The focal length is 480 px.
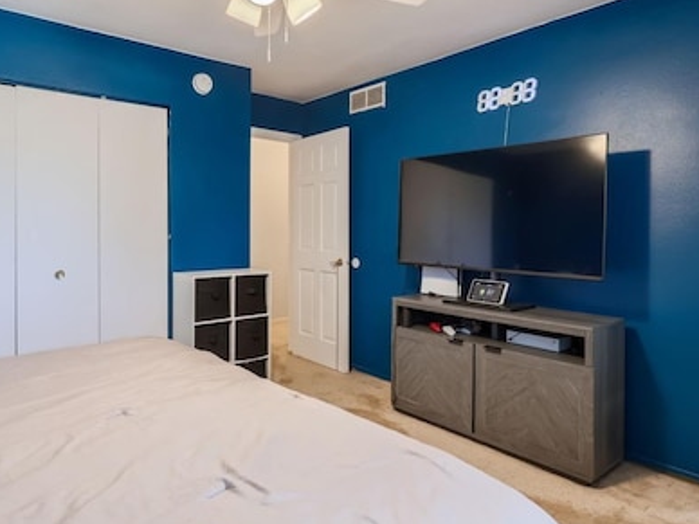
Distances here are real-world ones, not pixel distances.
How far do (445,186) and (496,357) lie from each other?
3.65 feet

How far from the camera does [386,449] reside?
117cm

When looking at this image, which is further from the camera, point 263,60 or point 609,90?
point 263,60

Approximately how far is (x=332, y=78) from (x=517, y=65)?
1454 millimetres

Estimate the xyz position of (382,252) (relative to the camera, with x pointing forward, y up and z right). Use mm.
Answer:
(4024, 84, 244)

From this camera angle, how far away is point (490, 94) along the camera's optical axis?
3.30m

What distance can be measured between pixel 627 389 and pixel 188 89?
10.7ft

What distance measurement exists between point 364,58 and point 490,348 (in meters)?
2.18

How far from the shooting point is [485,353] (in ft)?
9.39

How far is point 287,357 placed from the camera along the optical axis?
4.67 metres

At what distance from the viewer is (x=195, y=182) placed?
3318 millimetres

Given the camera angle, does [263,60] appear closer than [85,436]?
No

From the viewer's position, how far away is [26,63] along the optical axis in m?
2.52

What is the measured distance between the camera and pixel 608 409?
264 centimetres

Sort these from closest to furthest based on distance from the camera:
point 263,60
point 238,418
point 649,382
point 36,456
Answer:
point 36,456 → point 238,418 → point 649,382 → point 263,60

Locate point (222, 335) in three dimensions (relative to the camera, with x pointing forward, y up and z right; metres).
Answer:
(3.26, -0.51, -0.90)

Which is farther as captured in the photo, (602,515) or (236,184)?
(236,184)

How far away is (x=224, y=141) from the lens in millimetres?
3461

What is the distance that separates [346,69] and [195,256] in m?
1.87

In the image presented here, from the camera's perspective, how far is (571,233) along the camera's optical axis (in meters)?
2.72

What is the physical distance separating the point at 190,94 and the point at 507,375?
2.72 m

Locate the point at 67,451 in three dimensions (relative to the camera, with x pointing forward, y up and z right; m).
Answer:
(1.07, -0.45, -0.67)

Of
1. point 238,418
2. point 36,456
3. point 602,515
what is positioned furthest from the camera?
point 602,515
